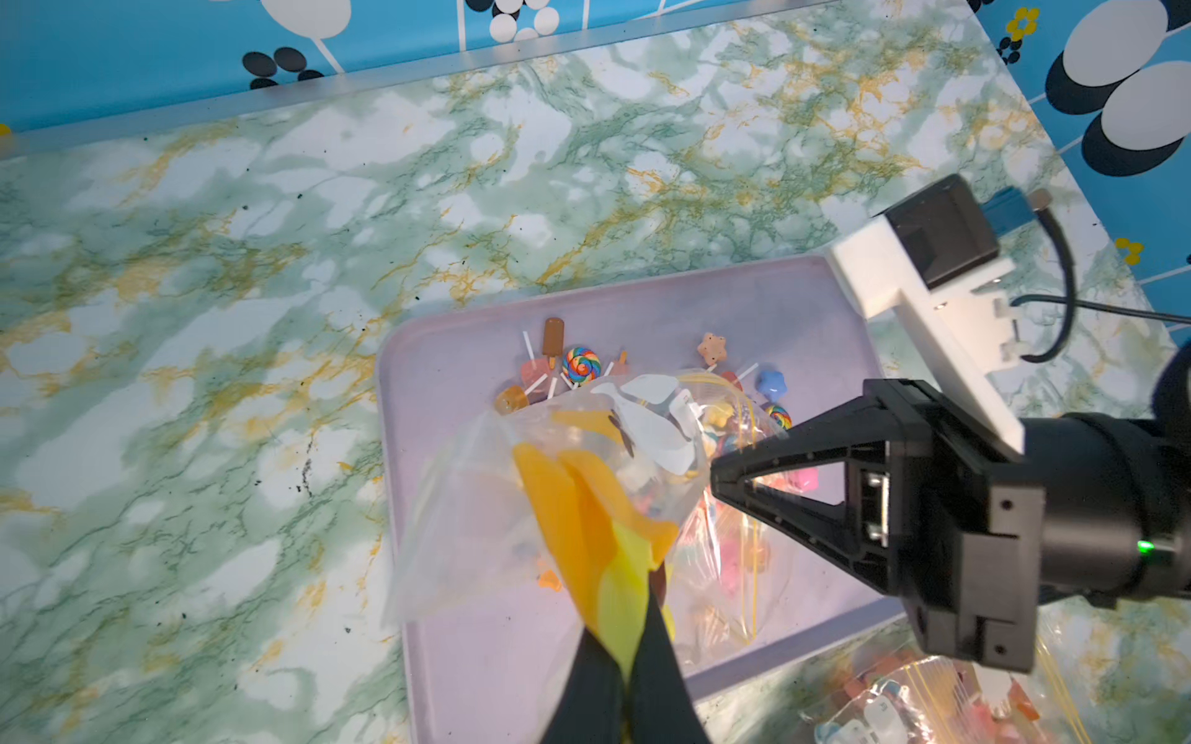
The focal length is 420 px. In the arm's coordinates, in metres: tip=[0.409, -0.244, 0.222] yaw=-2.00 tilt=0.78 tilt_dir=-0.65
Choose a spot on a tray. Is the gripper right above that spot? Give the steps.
Tray: at (464, 643)
Going straight down, the gripper lands at: (553, 515)
Offset right in the image ≈ -0.053 m
Offset up in the image ≈ -0.072 m
Image right, in the arm's axes = (cos(yaw), sin(yaw)) = (cos(-2.00), sin(-2.00)) = (-0.416, -0.909)
Image up, in the arm's axes = (-sin(yaw), cos(yaw)) = (0.909, -0.416)
Move = offset right × image right + offset up × image up = -0.053 × (-0.416, -0.909) + (-0.072) × (0.909, -0.416) = (-0.043, 0.078) m
Goal = tip + move = (0.409, -0.244) + (-0.043, 0.078) = (0.366, -0.166) m
Length of the move = √((-0.043)² + 0.078²) = 0.089 m
Lined up (within 0.02 m)? 0.089 ≥ 0.02, so no
